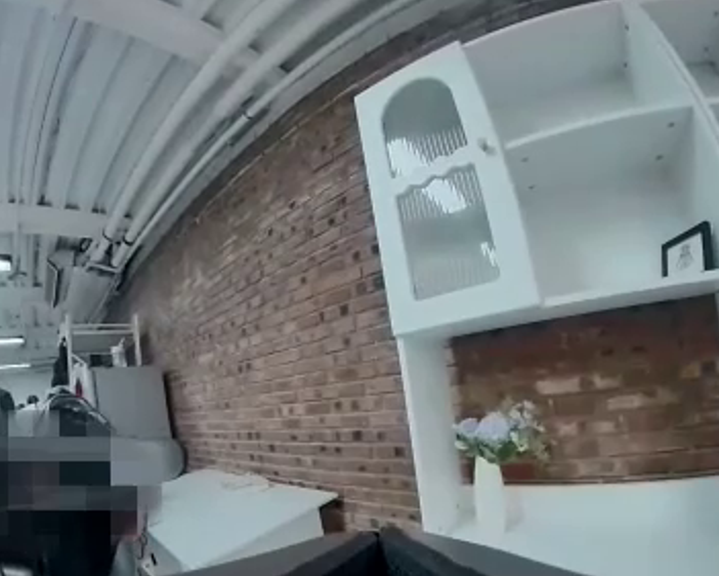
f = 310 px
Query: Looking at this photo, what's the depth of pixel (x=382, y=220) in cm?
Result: 70 cm
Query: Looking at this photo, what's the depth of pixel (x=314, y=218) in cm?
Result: 129 cm
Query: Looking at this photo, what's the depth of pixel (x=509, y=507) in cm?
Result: 60 cm
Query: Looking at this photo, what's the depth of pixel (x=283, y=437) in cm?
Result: 125 cm
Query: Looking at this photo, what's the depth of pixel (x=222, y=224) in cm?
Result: 174 cm
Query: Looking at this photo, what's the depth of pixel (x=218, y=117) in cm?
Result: 144 cm
